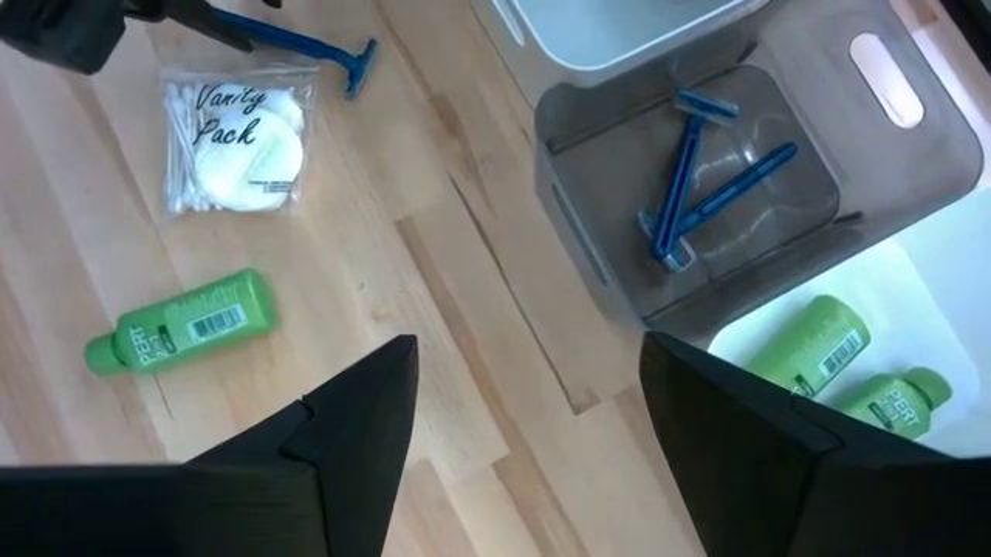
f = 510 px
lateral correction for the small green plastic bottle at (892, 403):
right
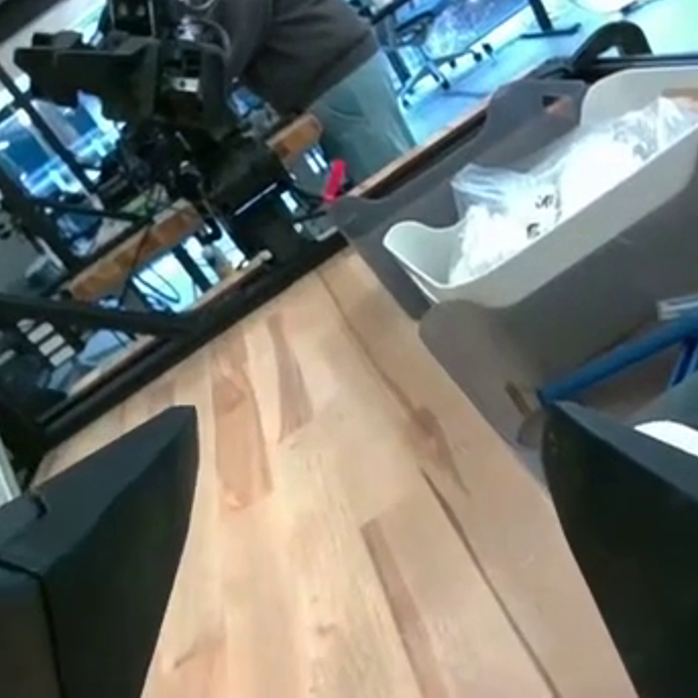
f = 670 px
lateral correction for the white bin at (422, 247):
right
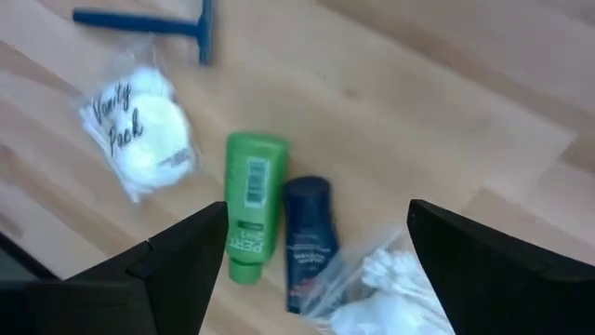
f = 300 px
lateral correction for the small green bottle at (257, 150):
left
